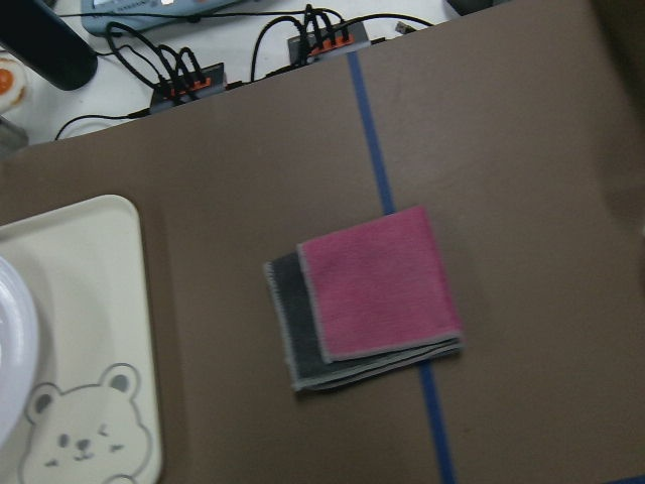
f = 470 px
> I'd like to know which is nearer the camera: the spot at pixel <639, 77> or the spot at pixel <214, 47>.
the spot at pixel <639, 77>
